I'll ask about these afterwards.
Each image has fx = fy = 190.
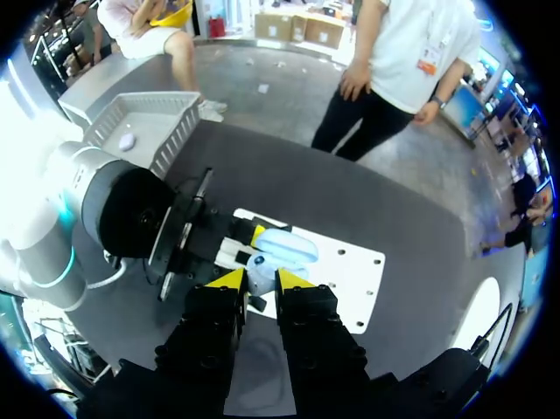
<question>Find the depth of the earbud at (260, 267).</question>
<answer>about 13.0 centimeters</answer>
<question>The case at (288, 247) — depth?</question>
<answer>about 12.5 centimeters</answer>
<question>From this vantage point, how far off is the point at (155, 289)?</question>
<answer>about 26.4 centimeters</answer>
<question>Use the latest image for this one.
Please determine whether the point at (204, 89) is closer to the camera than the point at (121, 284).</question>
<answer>no</answer>
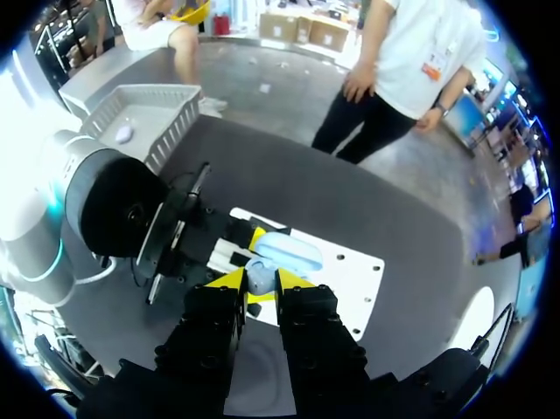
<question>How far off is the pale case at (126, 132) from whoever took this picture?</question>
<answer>about 33.6 centimeters</answer>
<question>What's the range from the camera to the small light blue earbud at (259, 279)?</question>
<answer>about 11.9 centimeters</answer>
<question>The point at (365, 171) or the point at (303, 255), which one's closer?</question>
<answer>the point at (303, 255)</answer>
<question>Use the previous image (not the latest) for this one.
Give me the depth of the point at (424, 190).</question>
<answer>about 116.0 centimeters</answer>
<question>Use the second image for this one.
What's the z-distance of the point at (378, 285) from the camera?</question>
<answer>about 27.2 centimeters</answer>
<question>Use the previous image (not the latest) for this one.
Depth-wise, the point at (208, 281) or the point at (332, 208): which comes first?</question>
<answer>the point at (208, 281)</answer>
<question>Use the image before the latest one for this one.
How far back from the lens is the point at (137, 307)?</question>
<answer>about 24.5 centimeters</answer>
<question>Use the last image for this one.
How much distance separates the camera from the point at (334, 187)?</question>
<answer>about 34.3 centimeters</answer>
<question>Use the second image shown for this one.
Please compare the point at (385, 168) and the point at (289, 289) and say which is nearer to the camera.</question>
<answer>the point at (289, 289)</answer>
